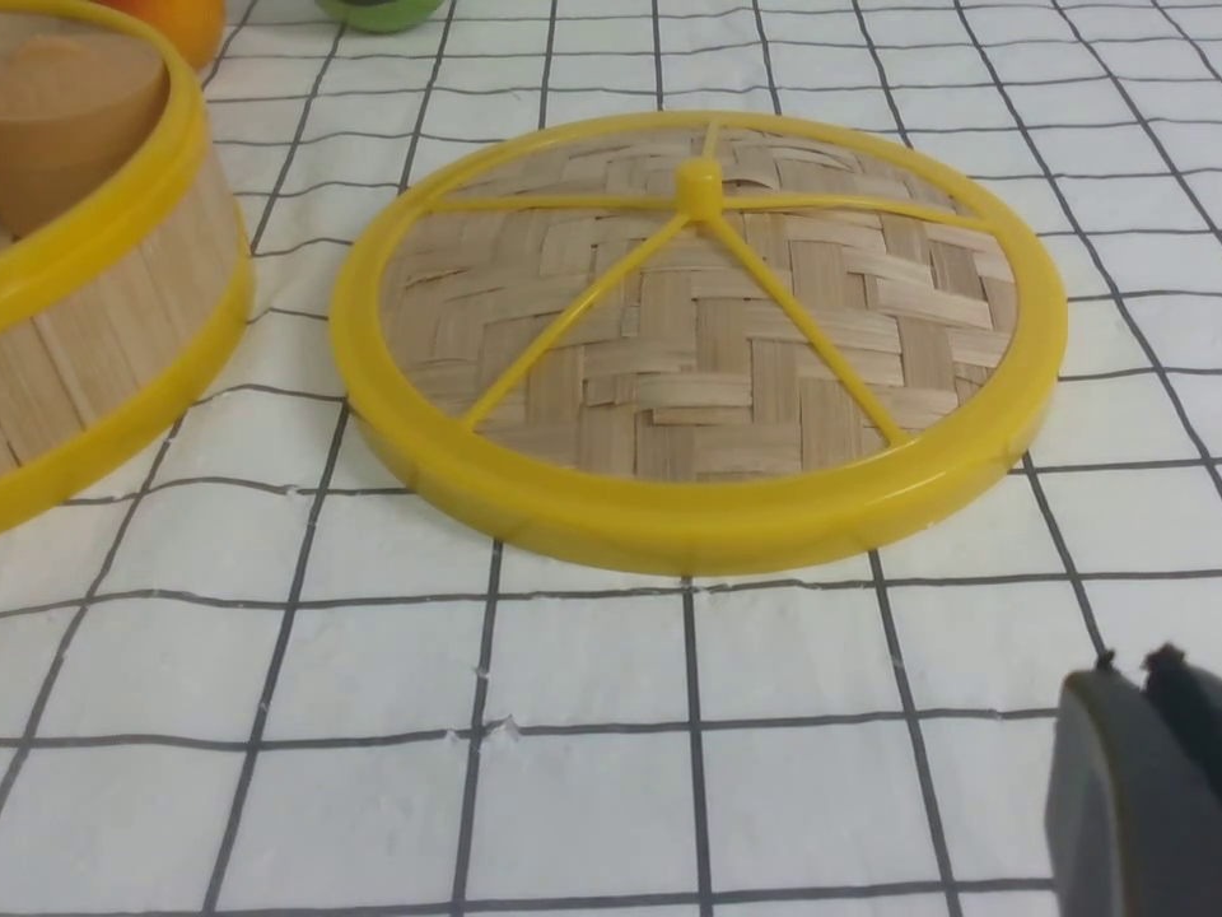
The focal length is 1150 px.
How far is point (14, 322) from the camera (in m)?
0.288
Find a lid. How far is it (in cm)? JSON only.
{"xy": [698, 330], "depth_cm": 32.2}
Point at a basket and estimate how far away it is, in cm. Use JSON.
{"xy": [38, 345], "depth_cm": 29.6}
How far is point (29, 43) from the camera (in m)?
0.363
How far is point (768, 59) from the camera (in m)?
0.511
